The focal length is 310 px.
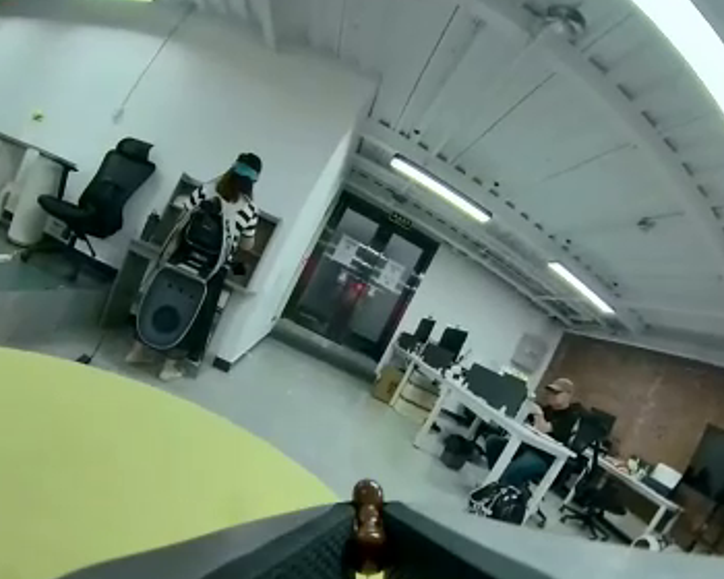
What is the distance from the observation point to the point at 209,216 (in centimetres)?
165.2

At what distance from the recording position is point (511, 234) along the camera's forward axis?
3.68 meters

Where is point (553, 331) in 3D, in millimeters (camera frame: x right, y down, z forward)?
(2965, 580, 4385)

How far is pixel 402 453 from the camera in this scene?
2323mm

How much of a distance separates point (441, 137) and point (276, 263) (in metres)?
1.93

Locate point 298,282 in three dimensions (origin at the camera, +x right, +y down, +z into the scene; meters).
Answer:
(-0.824, -0.104, 4.060)

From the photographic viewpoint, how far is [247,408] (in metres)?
1.86

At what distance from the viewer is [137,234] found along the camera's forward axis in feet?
6.87

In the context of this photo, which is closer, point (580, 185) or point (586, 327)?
point (580, 185)

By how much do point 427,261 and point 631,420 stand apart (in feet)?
11.31

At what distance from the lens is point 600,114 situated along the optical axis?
163.5 centimetres

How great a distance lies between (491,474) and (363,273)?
115.95 inches

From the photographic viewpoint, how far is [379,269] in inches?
165.18

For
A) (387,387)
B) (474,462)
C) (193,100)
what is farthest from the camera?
(387,387)

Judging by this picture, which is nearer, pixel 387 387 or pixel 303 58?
pixel 303 58

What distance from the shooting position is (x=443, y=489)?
78.33 inches

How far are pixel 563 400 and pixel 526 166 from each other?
202.2 cm
